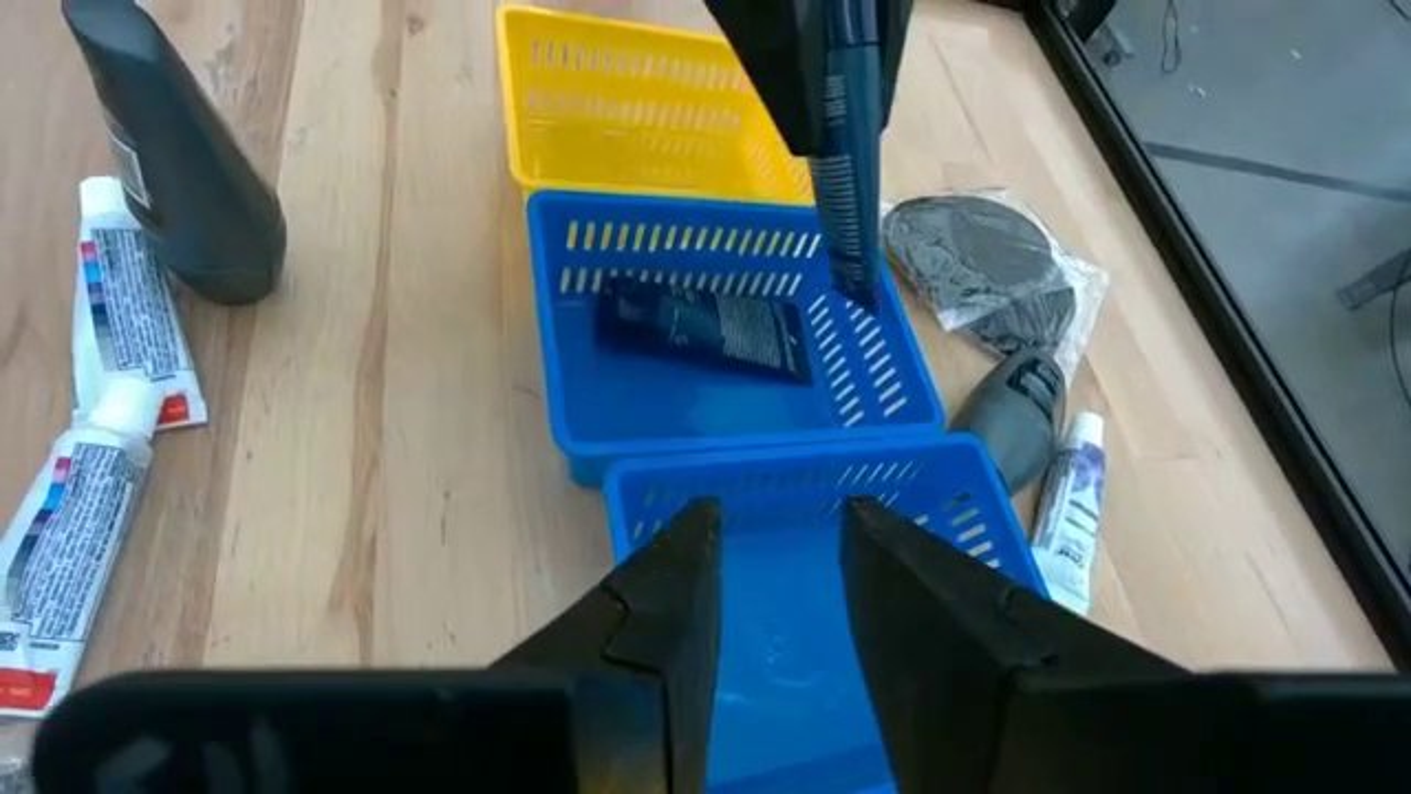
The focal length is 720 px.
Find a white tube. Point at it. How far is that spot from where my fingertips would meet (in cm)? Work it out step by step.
Where the fingertips would meet: at (778, 524), depth ≈ 10.9 cm
White tube: at (1070, 506), depth ≈ 33.6 cm
Forward = object depth - fingertip depth = 33.6 - 10.9 = 22.7 cm
Right of the fingertips ≈ 16.0 cm
Down from the fingertips ≈ 3.0 cm
Distance = √(forward² + right² + down²) = √(22.7² + 16.0² + 3.0²) = 27.9 cm
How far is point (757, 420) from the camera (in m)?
0.319
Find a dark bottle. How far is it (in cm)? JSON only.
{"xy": [203, 201], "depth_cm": 22.6}
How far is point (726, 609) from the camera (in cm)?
27.4
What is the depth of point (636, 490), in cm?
23.4
